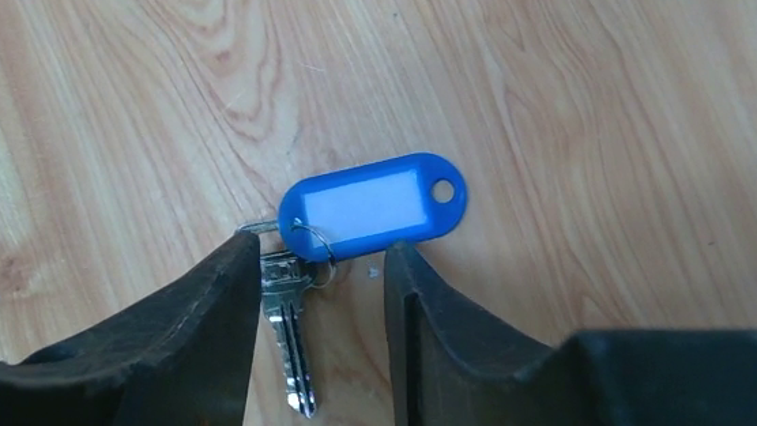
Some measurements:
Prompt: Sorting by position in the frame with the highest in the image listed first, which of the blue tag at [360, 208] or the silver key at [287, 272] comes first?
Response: The blue tag.

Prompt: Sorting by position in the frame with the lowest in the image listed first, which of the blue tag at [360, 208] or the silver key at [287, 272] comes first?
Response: The silver key.

